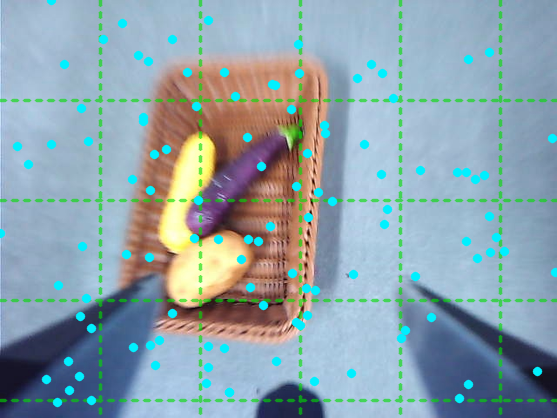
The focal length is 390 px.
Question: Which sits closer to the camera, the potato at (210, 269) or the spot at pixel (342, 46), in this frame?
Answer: the potato at (210, 269)

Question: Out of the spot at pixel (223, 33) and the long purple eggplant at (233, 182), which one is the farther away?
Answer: the spot at pixel (223, 33)

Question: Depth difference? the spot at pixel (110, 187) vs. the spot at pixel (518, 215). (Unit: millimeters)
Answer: approximately 85 mm

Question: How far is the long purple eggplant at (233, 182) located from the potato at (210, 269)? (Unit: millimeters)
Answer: approximately 86 mm

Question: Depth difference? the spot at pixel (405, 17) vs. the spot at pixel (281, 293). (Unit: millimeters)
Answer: approximately 69 mm

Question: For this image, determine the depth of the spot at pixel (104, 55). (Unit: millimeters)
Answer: approximately 538 mm

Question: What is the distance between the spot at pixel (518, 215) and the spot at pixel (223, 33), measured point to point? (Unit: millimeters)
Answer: approximately 410 mm

